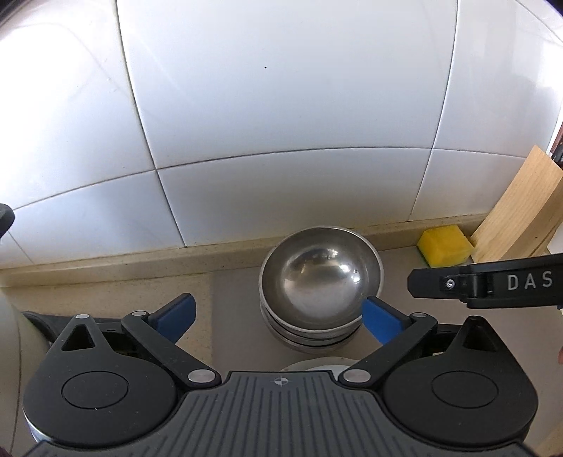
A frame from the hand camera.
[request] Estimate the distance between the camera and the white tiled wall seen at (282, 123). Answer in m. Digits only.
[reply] 0.237
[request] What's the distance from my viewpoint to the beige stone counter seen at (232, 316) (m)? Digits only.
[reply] 0.314
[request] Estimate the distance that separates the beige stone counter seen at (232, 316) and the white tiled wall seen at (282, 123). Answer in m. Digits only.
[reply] 0.232
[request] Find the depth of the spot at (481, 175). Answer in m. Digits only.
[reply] 0.311
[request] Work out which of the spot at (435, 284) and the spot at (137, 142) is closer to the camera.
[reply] spot at (435, 284)
